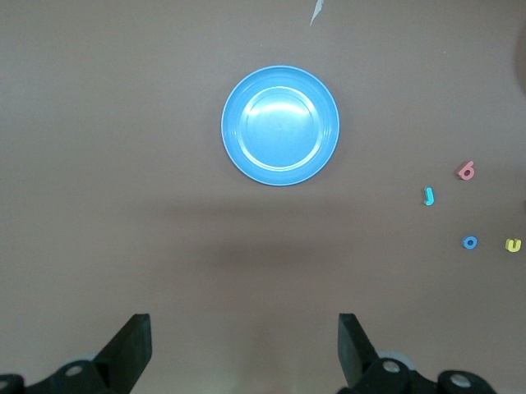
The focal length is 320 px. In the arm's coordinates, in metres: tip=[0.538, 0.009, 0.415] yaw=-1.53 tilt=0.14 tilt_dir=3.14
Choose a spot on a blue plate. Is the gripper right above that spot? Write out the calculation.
Blue plate: at (280, 125)
Spot straight below the gripper: (260, 183)
Error right in the picture ≈ 0.037 m
Error up in the picture ≈ 0.098 m
Picture right, in the arm's axes = (cos(yaw), sin(yaw)) = (cos(-1.53), sin(-1.53)) = (0.041, -0.999)
Picture up, in the arm's axes = (-sin(yaw), cos(yaw)) = (0.999, 0.041)
Move = error right * picture right + error up * picture up = 0.037 * (0.041, -0.999) + 0.098 * (0.999, 0.041) = (0.099, -0.033) m
New position = tip + move = (0.538, 0.009) + (0.099, -0.033) = (0.637, -0.024) m
Distance to move = sqrt(0.099^2 + (-0.033)^2) = 0.104 m
Lined up (within 0.02 m)? 0.104 >= 0.02, so no
